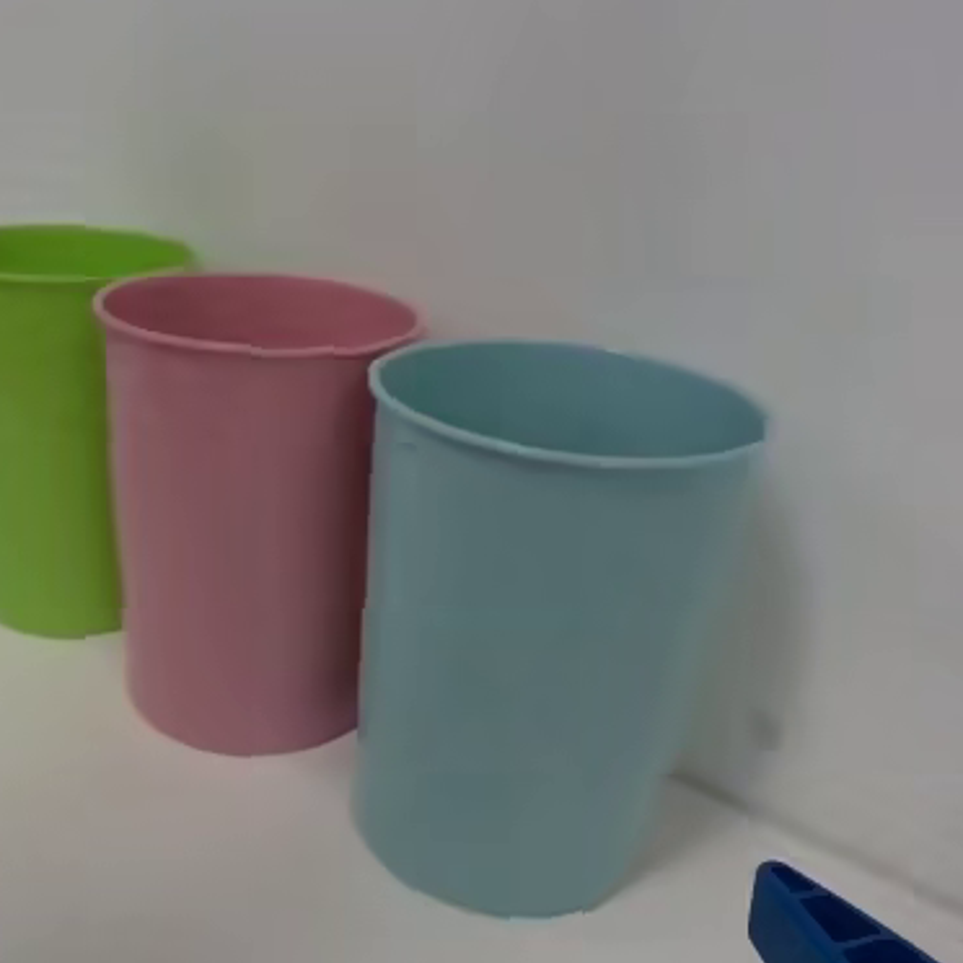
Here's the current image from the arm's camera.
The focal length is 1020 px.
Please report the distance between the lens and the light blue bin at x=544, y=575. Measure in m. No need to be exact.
Somewhere near 0.37 m.
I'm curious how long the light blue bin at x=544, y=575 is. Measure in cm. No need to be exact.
I make the light blue bin at x=544, y=575 about 26 cm.
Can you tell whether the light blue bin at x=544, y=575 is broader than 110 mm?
yes
